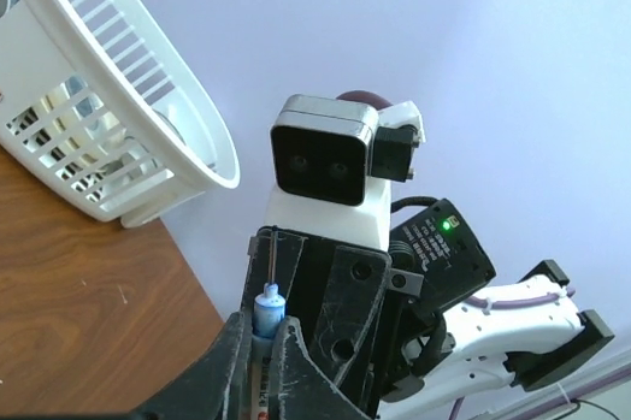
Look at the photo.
TCP lateral offset to the basket at (78,101) - 195 mm to the left
the basket at (78,101) camera depth - 451 mm
